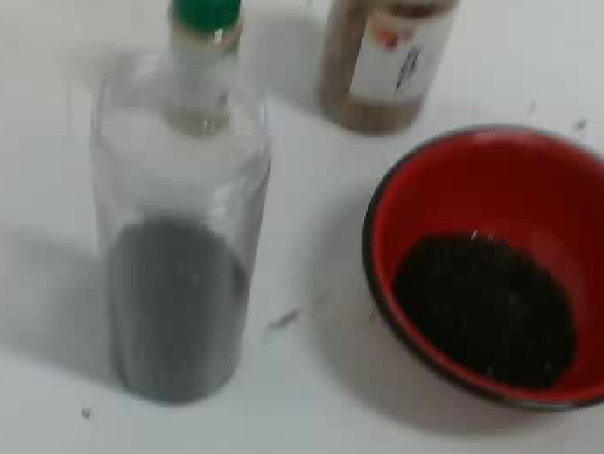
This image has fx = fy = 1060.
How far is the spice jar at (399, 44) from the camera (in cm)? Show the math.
Actual size: about 5.9 cm
Edge pixels: (330, 21), (440, 58)
Apparent size = sqrt((440 - 330)^2 + (58 - 21)^2) = 116 px
Distance from the camera = focal length * actual size / apparent size = 1060 * 5.9 / 116 = 53.9 cm
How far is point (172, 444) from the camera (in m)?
0.49
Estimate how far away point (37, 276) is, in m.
0.53
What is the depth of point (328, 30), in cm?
56.0
